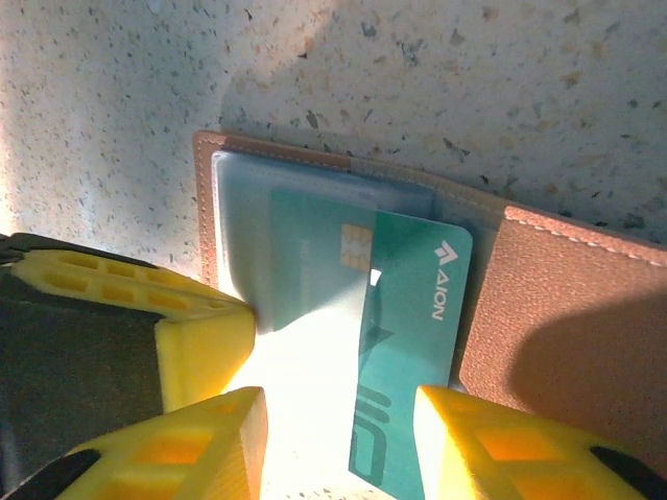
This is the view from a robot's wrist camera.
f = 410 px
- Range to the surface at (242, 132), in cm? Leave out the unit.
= 12.7
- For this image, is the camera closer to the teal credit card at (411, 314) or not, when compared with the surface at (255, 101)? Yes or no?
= Yes.
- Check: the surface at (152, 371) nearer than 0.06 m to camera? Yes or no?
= No.
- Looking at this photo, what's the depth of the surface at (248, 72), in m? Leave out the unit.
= 0.118
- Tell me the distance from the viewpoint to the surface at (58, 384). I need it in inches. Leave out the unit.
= 3.4
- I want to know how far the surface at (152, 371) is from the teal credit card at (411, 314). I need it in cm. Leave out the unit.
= 6.1
